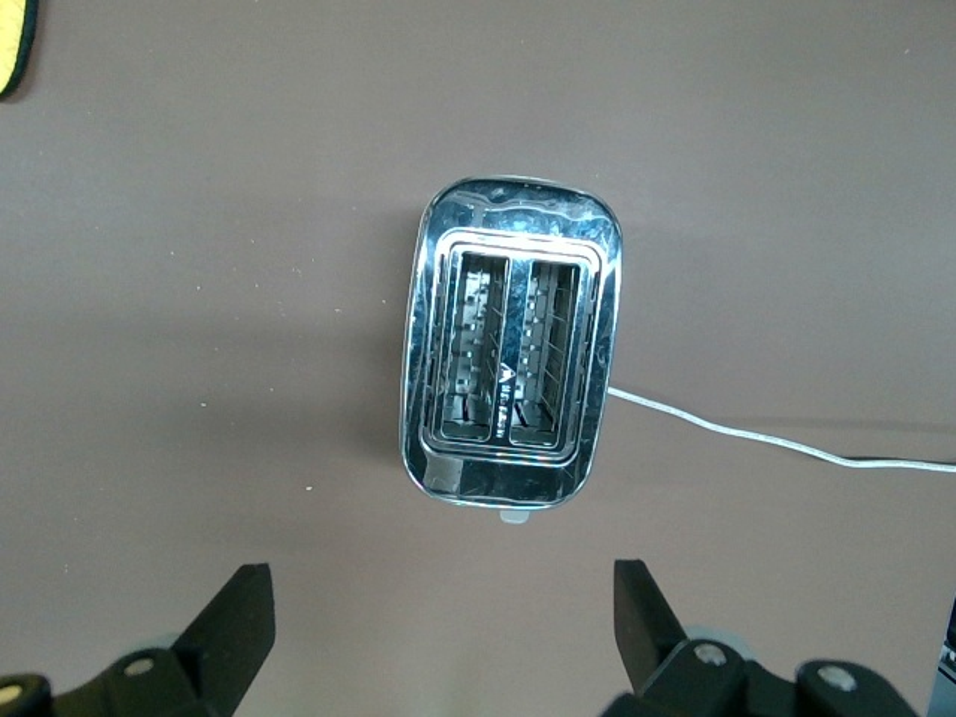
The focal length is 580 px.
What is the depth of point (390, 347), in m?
0.606
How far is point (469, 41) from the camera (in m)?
0.564
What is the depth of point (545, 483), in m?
0.441
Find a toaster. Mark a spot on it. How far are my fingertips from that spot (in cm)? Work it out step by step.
Where the fingertips would meet: pixel (443, 571), depth ≈ 16.4 cm
Toaster: pixel (511, 360), depth ≈ 42.5 cm
Ahead = object depth - fingertip depth = 42.5 - 16.4 = 26.1 cm
Right of the fingertips ≈ 3.3 cm
Down from the fingertips ≈ -6.0 cm
Total distance = sqrt(ahead^2 + right^2 + down^2) = sqrt(26.1^2 + 3.3^2 + (-6.0)^2) = 27.0 cm
